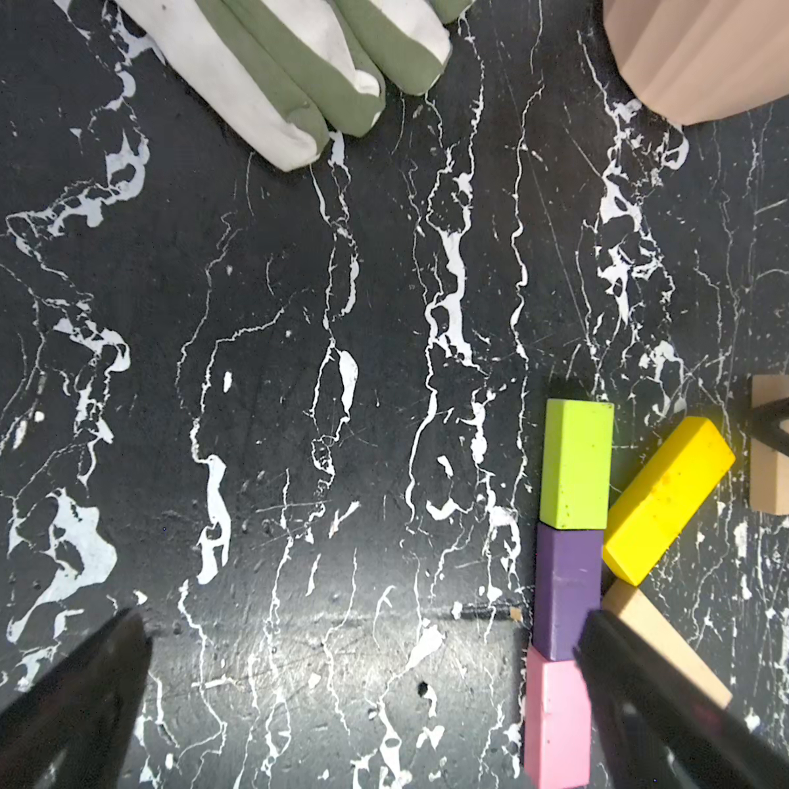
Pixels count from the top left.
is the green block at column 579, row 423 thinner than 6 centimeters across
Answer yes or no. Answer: yes
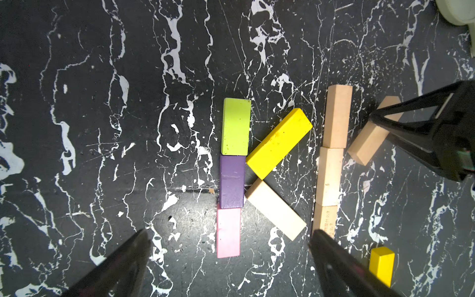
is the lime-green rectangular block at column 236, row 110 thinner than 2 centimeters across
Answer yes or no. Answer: no
